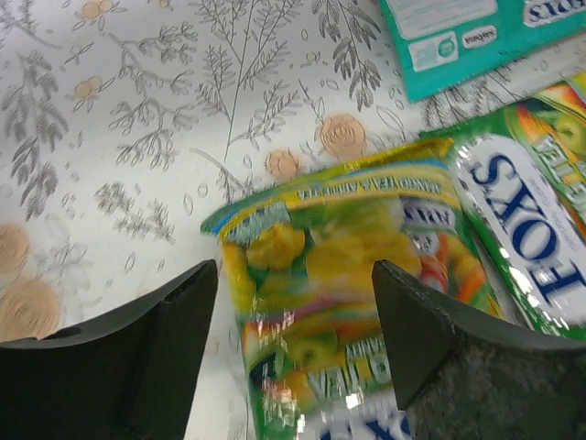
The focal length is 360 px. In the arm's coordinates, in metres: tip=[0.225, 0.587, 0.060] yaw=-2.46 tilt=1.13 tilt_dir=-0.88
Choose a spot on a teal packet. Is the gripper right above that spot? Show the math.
Teal packet: pixel (450, 41)
Spot straight below the gripper: (295, 271)
Offset right in the image ~ 0.090 m
Offset up in the image ~ 0.134 m
Image right, in the arm's axes = (cos(yaw), sin(yaw)) = (cos(-2.46), sin(-2.46)) = (-0.777, -0.630)
Image up, in the arm's axes = (-sin(yaw), cos(yaw)) = (0.630, -0.777)
Move = offset right * image right + offset up * image up = 0.090 * (-0.777, -0.630) + 0.134 * (0.630, -0.777) = (0.014, -0.161) m
New position = tip + move = (0.225, 0.587) + (0.014, -0.161) = (0.239, 0.426) m
Length of the move = sqrt(0.014**2 + (-0.161)**2) = 0.162 m
Lined up (within 0.02 m)? 0.162 >= 0.02, so no
